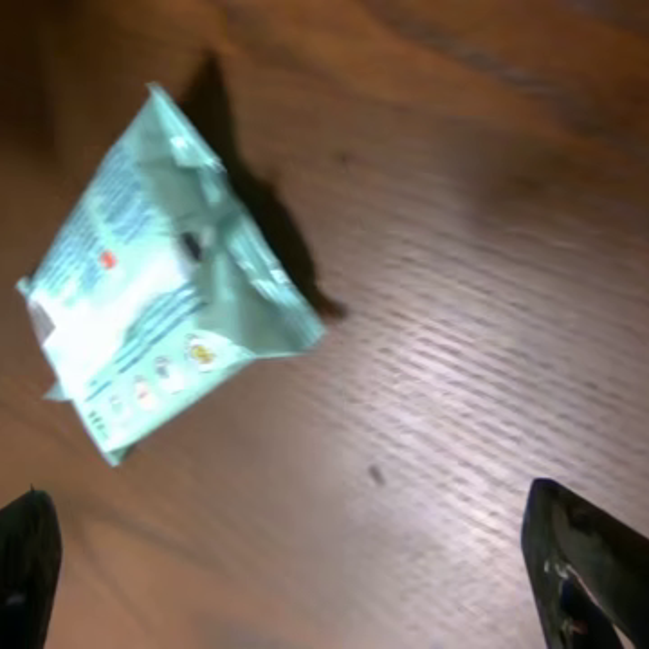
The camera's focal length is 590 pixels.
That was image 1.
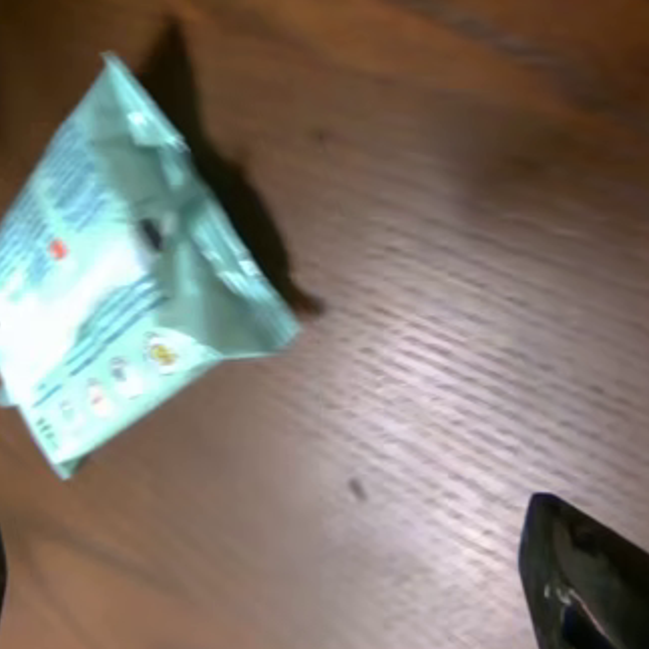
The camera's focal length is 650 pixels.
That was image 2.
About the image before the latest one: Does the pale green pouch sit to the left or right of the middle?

left

